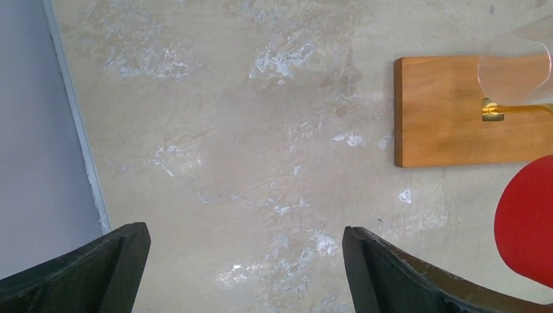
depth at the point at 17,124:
13.6 inches
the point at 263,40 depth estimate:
14.8 inches
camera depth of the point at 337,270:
15.8 inches
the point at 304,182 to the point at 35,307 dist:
13.0 inches
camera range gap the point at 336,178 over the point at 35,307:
12.8 inches
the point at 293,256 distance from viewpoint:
15.5 inches
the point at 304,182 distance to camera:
15.4 inches
